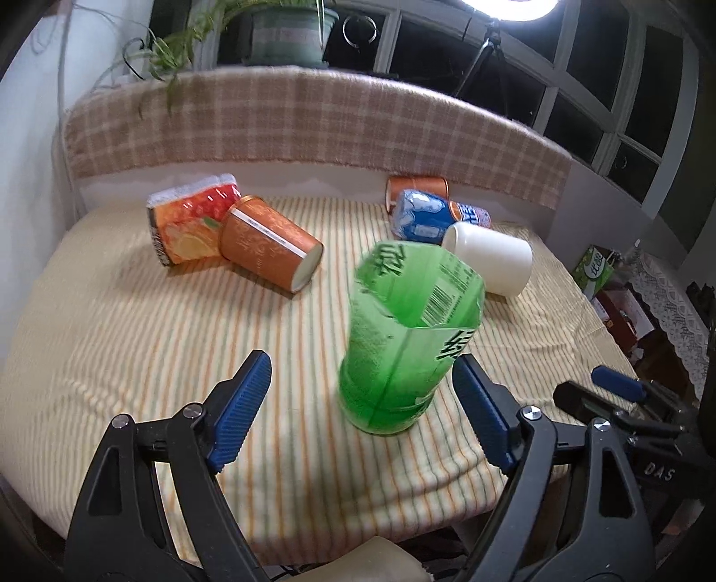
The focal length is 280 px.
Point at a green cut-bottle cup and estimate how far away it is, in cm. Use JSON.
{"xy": [416, 300], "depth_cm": 14.9}
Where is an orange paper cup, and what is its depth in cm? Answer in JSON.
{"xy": [259, 239], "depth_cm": 22.3}
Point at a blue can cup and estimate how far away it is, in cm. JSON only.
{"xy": [421, 217], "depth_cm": 32.3}
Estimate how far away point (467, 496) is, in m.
0.14
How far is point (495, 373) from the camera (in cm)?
22.8
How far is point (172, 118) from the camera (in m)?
0.26
